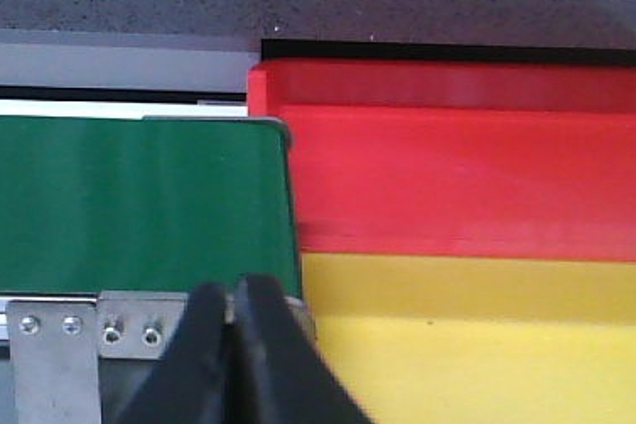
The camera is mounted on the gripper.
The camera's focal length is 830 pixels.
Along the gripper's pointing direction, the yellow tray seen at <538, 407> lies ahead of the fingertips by 18.9 cm.
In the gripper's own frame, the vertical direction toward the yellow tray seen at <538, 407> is down.
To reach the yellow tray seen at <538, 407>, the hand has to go right.
